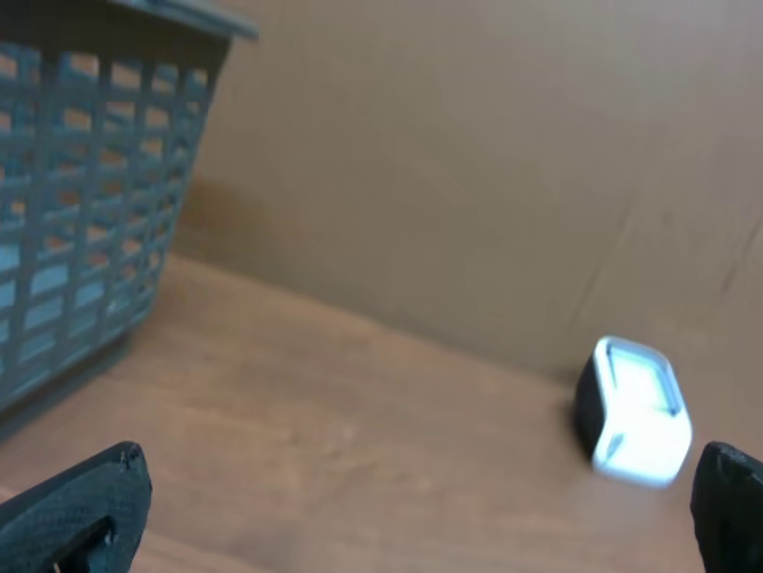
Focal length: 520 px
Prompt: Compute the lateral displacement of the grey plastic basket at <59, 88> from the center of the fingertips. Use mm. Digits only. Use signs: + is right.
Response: -167

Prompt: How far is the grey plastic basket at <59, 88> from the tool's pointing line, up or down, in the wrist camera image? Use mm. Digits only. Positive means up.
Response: +51

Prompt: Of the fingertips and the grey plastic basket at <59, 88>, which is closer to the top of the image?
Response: the grey plastic basket at <59, 88>

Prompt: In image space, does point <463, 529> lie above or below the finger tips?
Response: below

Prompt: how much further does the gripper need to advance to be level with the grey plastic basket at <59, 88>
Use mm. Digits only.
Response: 187

